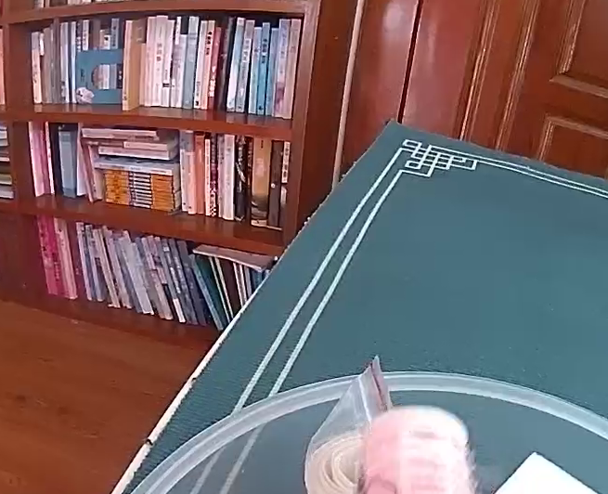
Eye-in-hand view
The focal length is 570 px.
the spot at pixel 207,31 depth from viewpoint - 113 cm
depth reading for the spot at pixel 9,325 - 148 cm
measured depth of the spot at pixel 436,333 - 29 cm
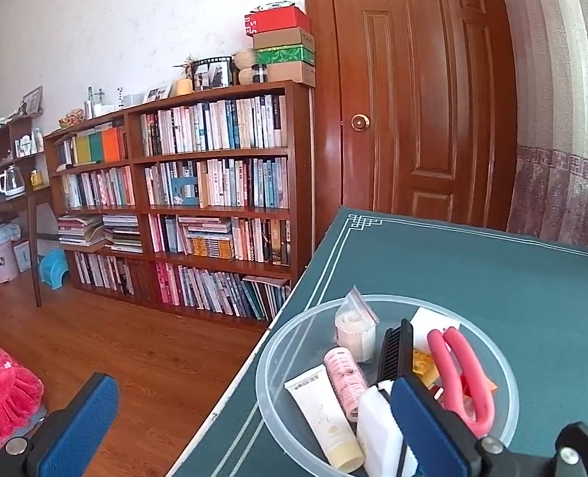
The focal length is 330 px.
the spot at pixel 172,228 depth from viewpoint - 151 cm
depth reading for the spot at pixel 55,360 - 118 cm
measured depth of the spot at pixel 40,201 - 163 cm
